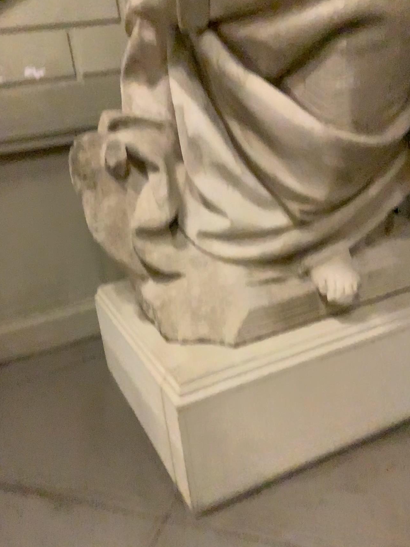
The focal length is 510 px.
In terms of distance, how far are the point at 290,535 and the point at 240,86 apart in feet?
4.83

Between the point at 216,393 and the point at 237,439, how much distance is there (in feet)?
0.66

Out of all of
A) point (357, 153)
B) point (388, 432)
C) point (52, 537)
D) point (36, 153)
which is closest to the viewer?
point (357, 153)

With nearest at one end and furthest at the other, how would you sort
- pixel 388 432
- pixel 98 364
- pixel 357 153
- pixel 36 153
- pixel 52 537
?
1. pixel 357 153
2. pixel 52 537
3. pixel 388 432
4. pixel 98 364
5. pixel 36 153

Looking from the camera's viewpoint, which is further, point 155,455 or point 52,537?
point 155,455

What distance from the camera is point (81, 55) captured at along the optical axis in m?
3.13

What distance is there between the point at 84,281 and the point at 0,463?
126cm

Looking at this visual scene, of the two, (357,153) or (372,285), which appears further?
(372,285)

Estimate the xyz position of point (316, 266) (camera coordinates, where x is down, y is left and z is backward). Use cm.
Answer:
(-3, -42, -191)

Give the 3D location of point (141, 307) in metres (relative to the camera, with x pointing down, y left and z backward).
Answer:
(0.14, 0.26, -2.09)

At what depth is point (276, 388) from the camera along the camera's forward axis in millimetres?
1818

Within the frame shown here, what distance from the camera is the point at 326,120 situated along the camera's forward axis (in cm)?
159

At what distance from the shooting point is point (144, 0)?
188cm

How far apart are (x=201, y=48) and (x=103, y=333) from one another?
1454 millimetres

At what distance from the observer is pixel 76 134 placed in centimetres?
306

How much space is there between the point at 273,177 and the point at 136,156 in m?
0.62

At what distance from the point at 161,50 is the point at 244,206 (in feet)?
2.29

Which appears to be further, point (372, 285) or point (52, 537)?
point (372, 285)

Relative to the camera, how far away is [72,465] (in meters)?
2.13

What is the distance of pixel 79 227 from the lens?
3.09 metres

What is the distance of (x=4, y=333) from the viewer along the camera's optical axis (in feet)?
9.83

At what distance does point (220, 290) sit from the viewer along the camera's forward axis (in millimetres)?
1912

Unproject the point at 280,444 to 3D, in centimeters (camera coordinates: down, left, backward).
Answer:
(61, -27, -186)
